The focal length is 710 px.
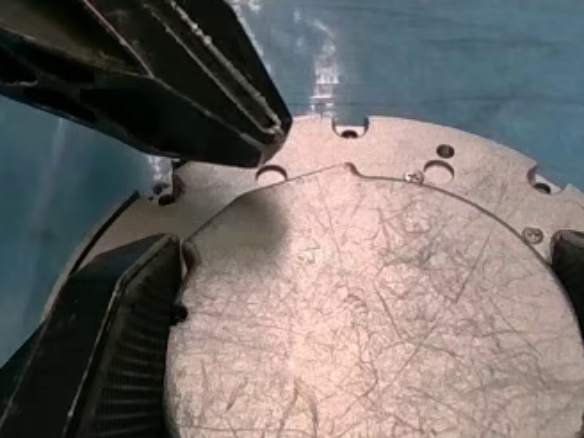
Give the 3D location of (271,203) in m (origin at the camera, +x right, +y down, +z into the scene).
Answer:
(-0.003, -0.002, 0.102)

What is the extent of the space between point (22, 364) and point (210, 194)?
0.157ft

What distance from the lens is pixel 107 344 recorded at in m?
0.072

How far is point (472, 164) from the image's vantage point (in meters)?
0.112

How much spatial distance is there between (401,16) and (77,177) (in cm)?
9.5

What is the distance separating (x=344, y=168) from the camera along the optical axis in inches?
4.11

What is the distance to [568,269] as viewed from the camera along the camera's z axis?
9.5cm

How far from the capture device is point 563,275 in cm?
9.6

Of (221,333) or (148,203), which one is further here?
(148,203)

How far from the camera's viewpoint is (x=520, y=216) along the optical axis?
0.106 meters

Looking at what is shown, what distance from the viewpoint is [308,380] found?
8.4 centimetres

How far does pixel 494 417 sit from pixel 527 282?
19 millimetres

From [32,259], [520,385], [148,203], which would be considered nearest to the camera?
[520,385]

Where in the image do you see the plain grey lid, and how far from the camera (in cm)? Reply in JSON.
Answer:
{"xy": [374, 378], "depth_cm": 8.4}

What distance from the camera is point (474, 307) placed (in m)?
0.089

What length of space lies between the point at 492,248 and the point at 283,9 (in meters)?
0.111

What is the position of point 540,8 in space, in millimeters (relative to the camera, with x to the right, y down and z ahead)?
(69, -59, 192)

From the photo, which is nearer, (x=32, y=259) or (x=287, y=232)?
(x=287, y=232)
